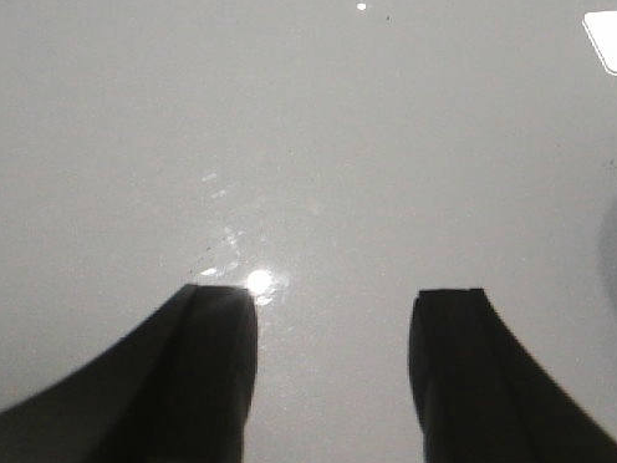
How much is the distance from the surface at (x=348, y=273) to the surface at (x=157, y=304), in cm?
11.3 cm

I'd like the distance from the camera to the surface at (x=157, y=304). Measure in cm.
36.1 cm

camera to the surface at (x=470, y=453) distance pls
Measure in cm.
7.6 cm

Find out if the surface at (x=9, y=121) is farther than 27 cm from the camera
yes

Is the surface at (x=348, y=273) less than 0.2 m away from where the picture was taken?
no

